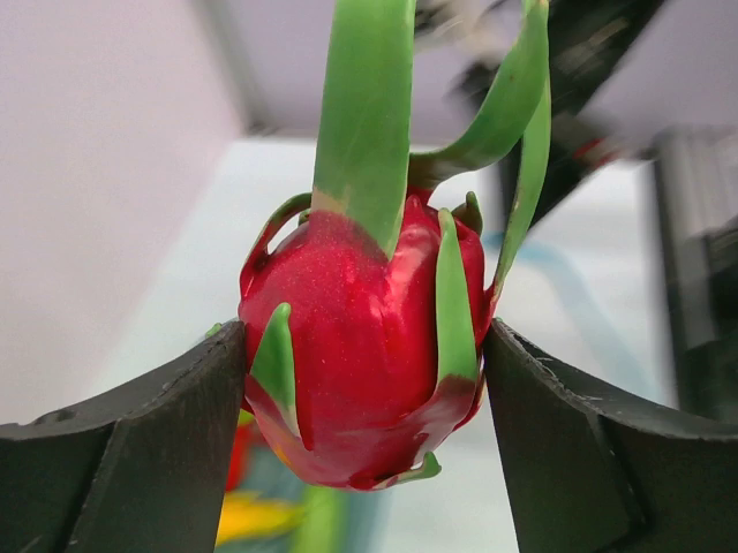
How far away from the viewer does the point at (219,250) sit?
a: 17.6 inches
b: 27.2 inches
=> b
the depth at the point at (254,512)?
a: 18.4 inches
b: 4.4 inches
c: 37.7 inches
d: 9.0 inches
=> a
Which of these is closer to the viewer: the point at (52,125) or the point at (700,154)?
a: the point at (700,154)
b: the point at (52,125)
=> b
Is the point at (706,199) in front of the point at (264,280), as seen from the camera?
a: Yes
b: No
=> b
Give the depth of the point at (600,141) relative to the camera.
a: 11.5 inches
b: 24.4 inches
=> a
